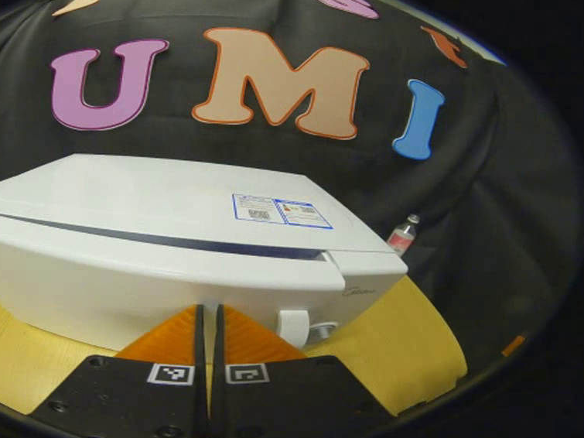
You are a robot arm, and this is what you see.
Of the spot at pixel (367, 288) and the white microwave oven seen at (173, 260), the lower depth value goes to the white microwave oven seen at (173, 260).
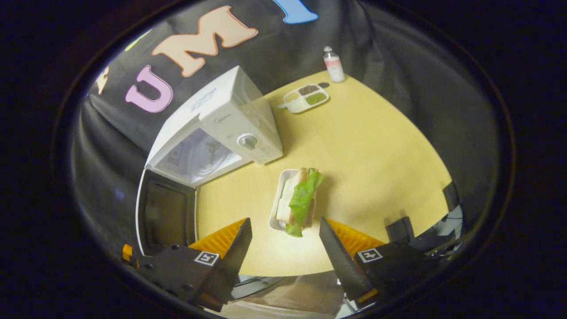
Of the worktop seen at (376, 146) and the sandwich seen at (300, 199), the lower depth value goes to the sandwich.
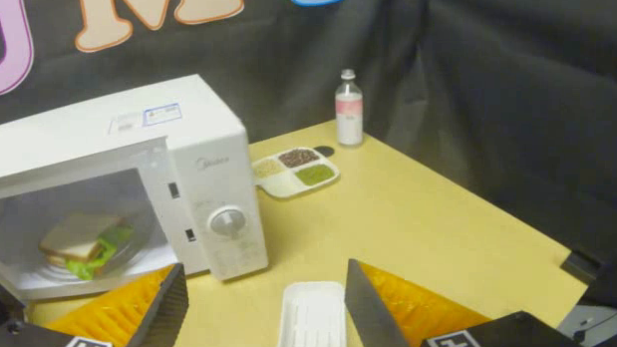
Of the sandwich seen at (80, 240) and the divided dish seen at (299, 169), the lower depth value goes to the sandwich.
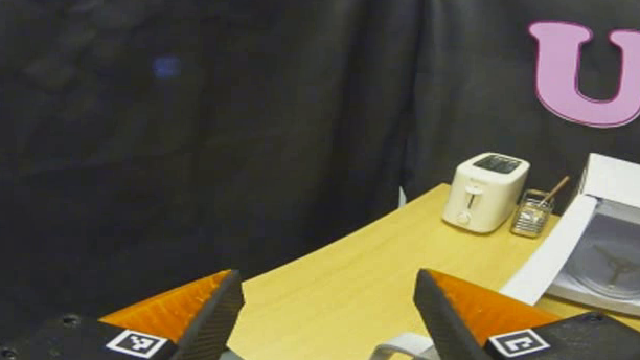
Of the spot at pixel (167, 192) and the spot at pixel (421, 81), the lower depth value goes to the spot at pixel (167, 192).
